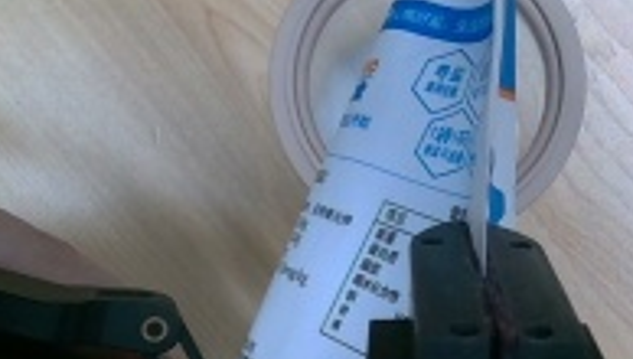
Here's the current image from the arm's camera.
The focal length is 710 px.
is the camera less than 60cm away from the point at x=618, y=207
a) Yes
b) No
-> a) Yes
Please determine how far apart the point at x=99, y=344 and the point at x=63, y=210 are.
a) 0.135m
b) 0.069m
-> a) 0.135m
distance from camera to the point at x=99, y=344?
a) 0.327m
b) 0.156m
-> b) 0.156m
